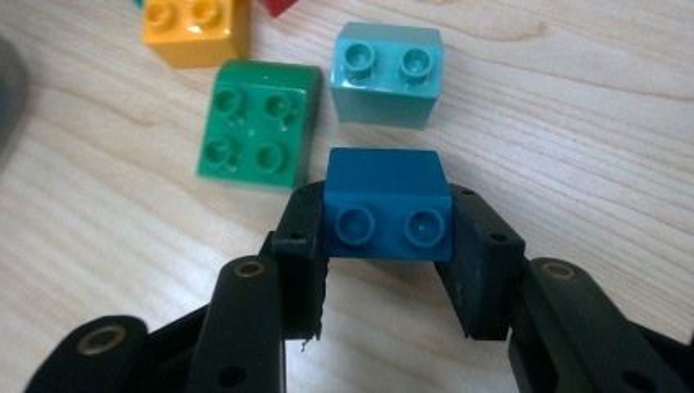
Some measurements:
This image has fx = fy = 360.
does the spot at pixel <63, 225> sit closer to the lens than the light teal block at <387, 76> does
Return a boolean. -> False
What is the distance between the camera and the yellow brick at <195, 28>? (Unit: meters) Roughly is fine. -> It's about 0.12 meters away.
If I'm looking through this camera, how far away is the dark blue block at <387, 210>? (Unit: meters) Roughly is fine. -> The camera is 0.08 meters from the dark blue block at <387, 210>.
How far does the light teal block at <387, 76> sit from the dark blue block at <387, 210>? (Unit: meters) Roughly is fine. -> 0.04 meters or so.
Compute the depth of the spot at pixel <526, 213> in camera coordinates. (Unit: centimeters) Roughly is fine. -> That's 12 centimeters.
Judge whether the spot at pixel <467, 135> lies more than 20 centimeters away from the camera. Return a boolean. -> False
